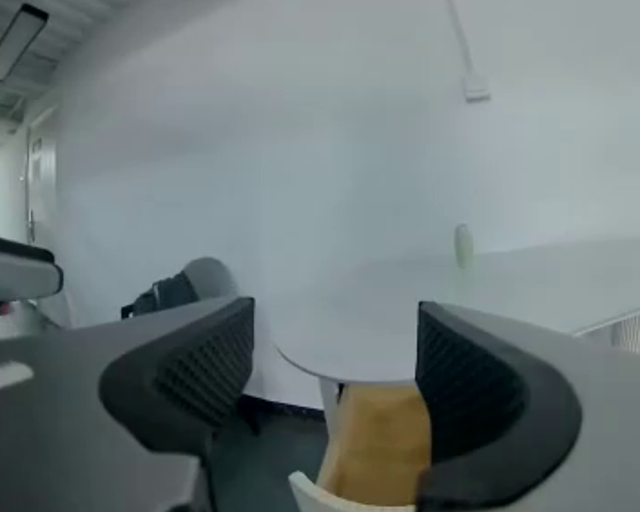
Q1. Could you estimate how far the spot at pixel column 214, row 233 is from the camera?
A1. It's about 119.3cm away.

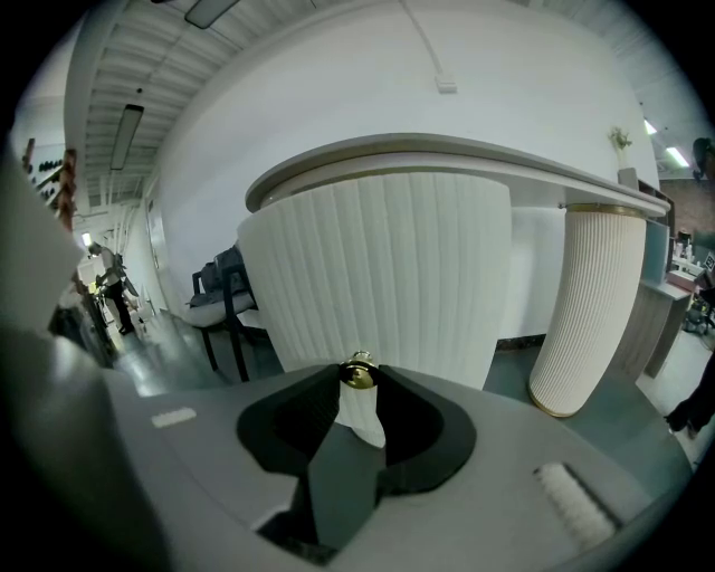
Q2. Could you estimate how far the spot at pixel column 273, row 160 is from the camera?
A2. It's about 68.3cm away.

